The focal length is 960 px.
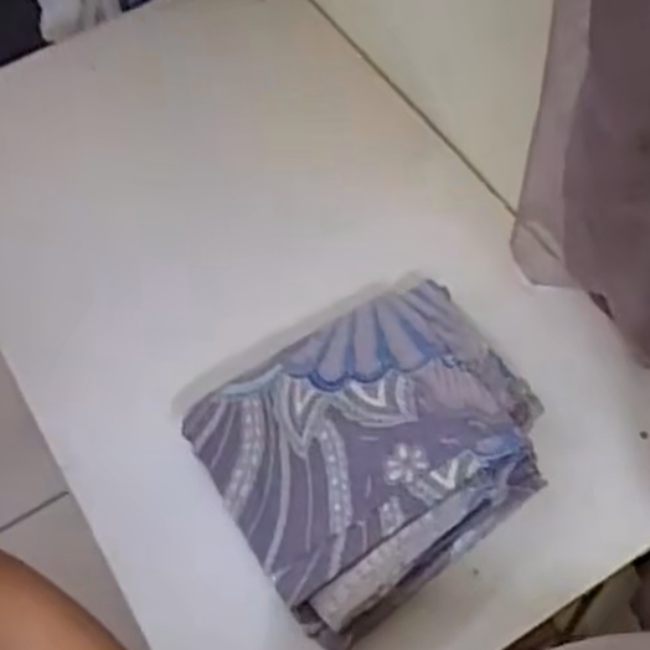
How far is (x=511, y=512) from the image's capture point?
77.3cm

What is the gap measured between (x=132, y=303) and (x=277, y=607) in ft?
2.307

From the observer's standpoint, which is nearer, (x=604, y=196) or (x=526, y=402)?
(x=604, y=196)

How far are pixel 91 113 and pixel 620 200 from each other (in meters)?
0.789

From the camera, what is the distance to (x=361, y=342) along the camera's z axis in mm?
826

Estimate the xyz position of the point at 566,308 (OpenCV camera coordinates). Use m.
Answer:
(0.209, -0.015, 0.830)

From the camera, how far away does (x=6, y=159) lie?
4.337ft

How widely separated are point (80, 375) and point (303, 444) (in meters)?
0.708

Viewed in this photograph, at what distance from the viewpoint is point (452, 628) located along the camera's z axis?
744 millimetres

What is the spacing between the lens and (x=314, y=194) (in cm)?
118.5

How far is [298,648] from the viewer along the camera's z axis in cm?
74.4

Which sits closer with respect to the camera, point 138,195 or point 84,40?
point 84,40

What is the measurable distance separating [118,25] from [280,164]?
25.7 centimetres

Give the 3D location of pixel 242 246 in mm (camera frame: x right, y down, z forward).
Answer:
(-110, -105, 1268)

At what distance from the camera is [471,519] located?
763 millimetres

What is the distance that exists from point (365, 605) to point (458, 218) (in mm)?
469

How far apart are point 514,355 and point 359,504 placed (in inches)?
8.14

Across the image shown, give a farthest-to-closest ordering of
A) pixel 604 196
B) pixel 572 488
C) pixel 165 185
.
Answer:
pixel 165 185
pixel 572 488
pixel 604 196

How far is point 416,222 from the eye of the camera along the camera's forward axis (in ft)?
3.599

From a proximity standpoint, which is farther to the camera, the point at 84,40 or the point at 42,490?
the point at 84,40

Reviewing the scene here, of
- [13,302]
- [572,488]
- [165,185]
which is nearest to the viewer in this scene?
[572,488]

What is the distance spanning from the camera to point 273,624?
2.467 feet

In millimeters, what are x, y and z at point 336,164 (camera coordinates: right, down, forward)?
(14, -193, 1142)
